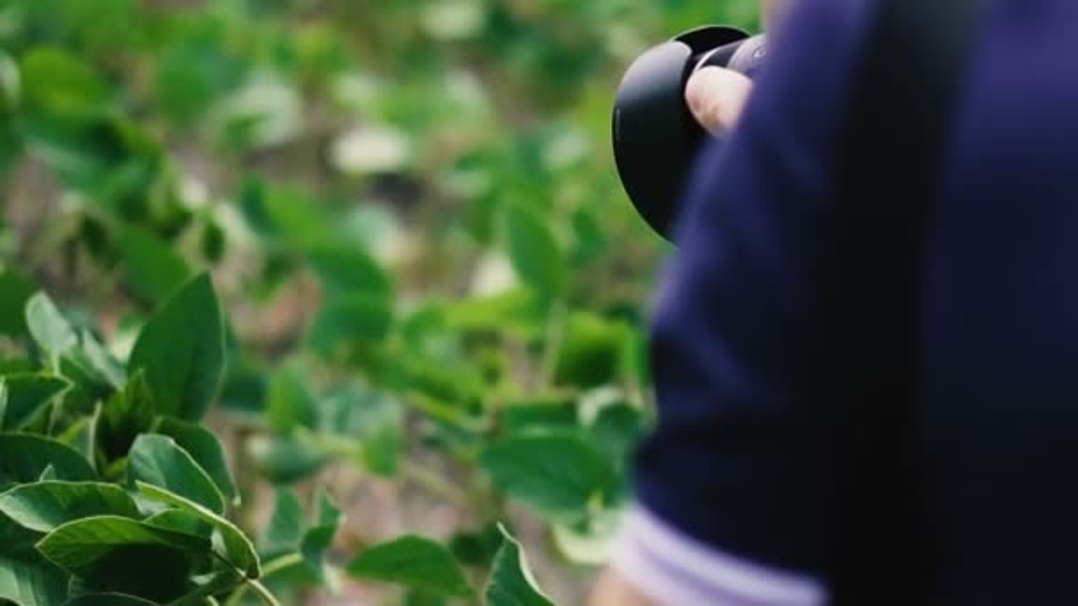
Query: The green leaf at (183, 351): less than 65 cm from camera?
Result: No.
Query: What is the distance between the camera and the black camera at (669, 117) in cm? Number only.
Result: 118
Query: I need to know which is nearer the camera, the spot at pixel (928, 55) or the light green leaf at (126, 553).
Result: spot at pixel (928, 55)
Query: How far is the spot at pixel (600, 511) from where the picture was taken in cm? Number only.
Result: 152
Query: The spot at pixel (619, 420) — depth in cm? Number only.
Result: 160
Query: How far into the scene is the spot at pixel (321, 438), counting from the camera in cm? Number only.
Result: 166
